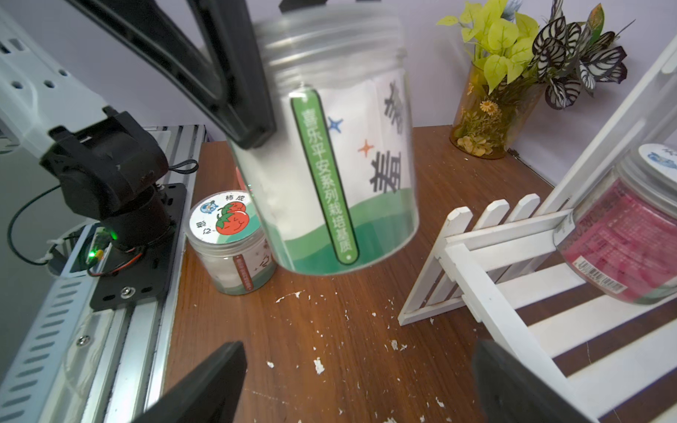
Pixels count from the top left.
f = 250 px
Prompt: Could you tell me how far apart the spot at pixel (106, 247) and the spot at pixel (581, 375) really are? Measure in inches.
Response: 20.0

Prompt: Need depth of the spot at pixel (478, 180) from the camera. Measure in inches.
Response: 21.9

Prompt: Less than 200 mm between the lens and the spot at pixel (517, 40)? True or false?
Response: False.

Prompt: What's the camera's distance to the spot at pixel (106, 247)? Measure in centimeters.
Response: 34.9

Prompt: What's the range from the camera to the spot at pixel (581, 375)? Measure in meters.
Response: 0.147

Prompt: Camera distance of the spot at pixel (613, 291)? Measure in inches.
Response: 7.2

